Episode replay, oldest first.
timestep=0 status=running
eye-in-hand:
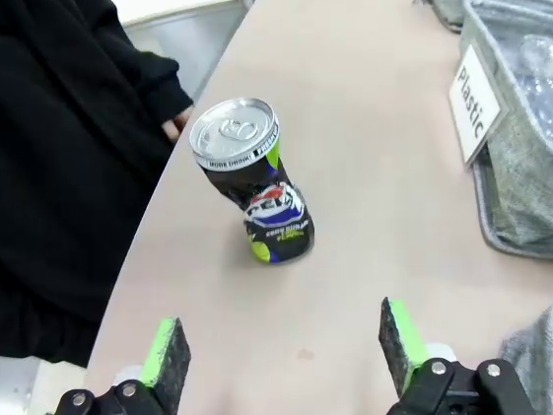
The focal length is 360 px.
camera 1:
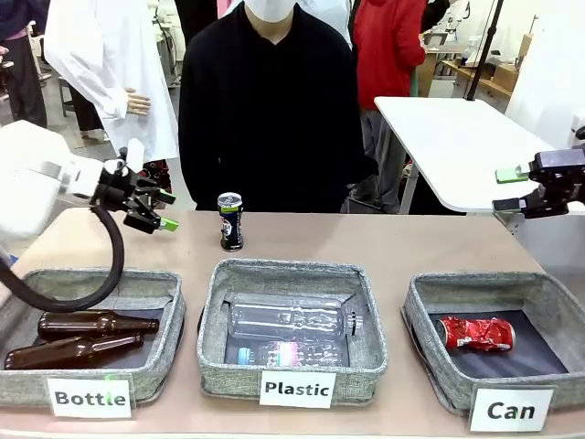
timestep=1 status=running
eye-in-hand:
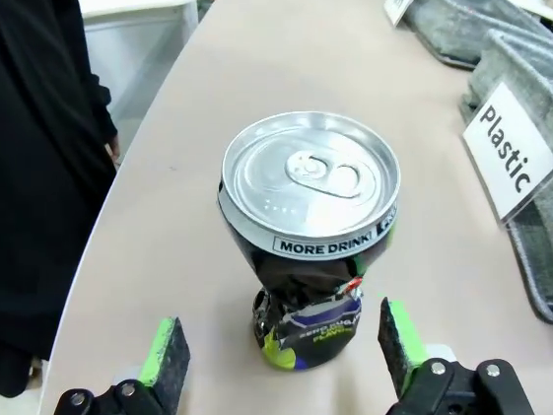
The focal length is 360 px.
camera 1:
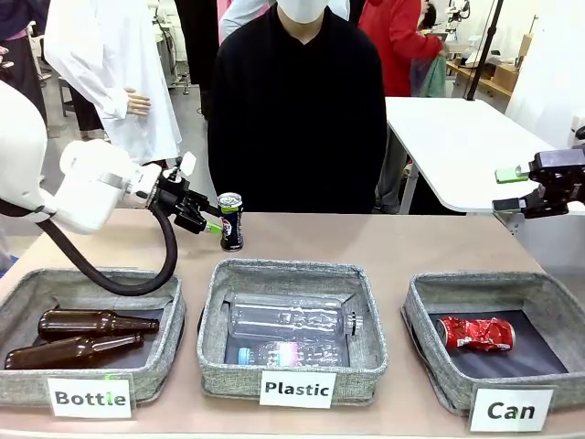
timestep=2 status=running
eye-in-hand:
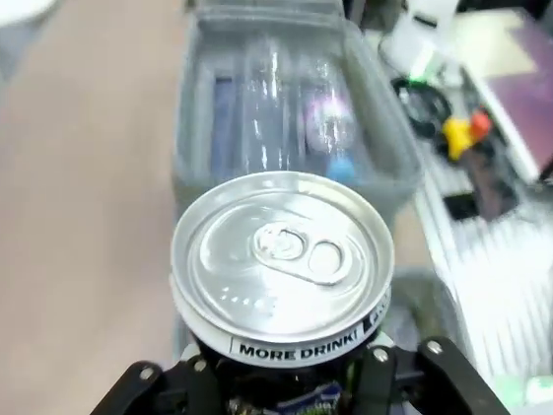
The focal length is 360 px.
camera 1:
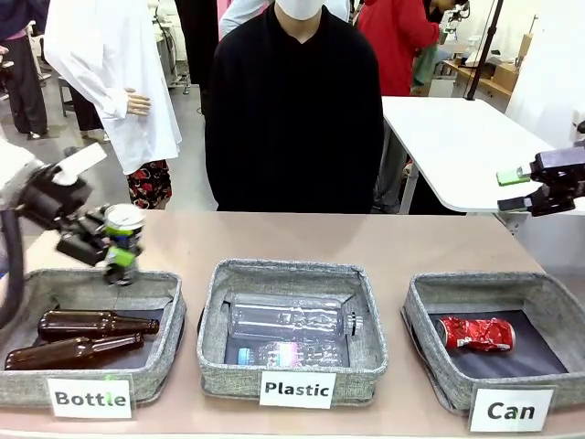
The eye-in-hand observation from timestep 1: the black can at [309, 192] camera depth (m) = 0.101
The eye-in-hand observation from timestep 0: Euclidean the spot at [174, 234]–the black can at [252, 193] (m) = 0.144
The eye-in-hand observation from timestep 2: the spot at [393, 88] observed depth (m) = 0.710
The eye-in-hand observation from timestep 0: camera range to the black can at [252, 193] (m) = 0.224
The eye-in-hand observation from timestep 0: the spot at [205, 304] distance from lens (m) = 0.286
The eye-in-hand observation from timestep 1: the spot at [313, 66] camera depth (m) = 0.402
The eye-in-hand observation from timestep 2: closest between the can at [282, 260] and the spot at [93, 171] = can at [282, 260]
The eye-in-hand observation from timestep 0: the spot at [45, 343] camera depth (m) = 0.331
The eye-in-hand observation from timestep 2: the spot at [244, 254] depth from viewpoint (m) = 0.100
